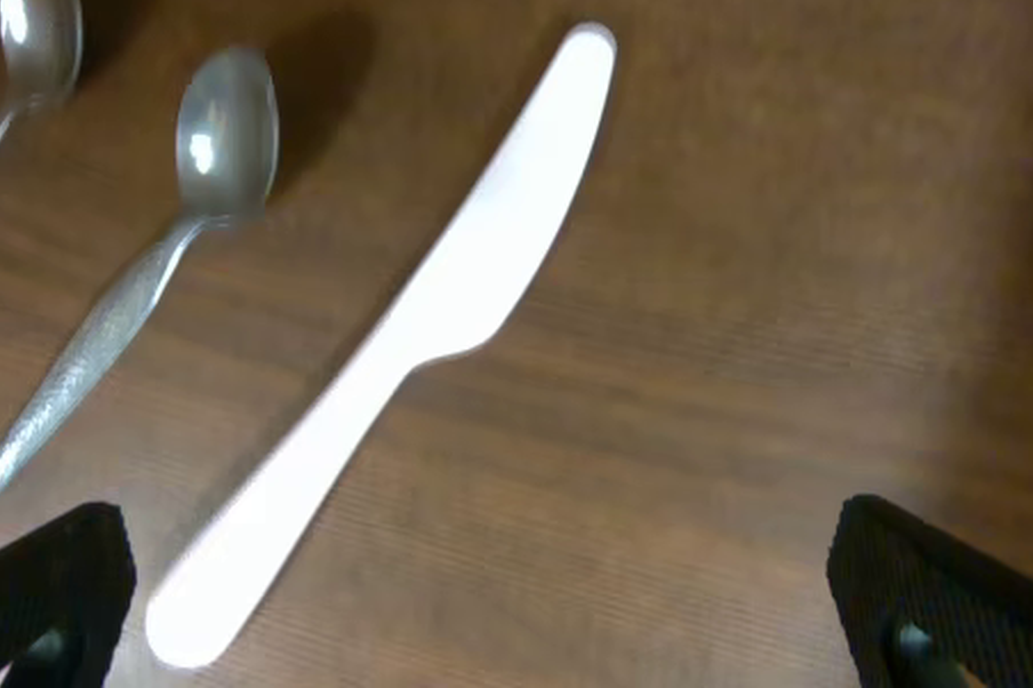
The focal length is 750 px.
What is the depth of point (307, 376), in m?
0.174
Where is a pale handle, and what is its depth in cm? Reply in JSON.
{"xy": [218, 581], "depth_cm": 17.9}
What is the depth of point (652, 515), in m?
0.165
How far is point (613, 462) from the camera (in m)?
0.166
